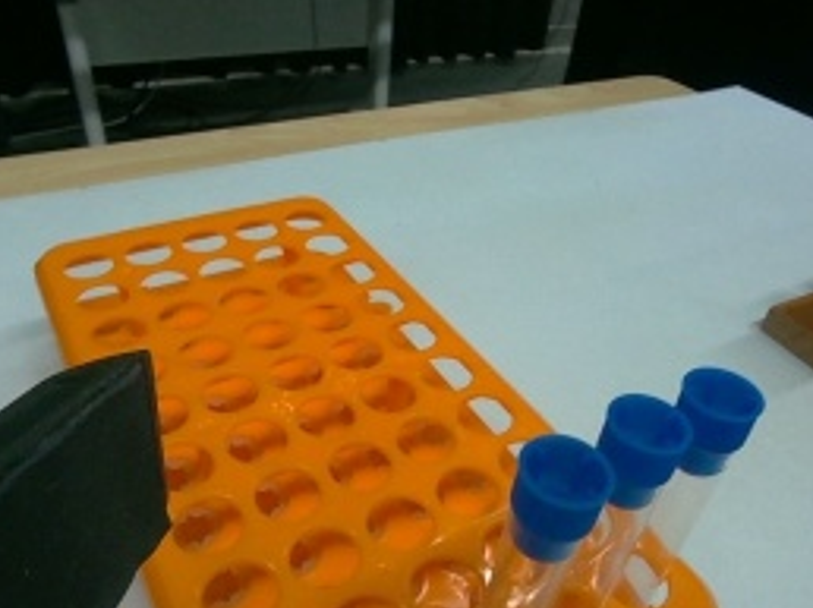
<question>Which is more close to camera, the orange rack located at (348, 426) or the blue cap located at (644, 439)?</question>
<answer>blue cap</answer>
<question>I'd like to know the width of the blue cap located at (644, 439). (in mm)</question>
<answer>14</answer>
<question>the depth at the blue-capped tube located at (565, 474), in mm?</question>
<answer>118</answer>
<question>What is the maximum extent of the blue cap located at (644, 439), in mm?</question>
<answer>22</answer>
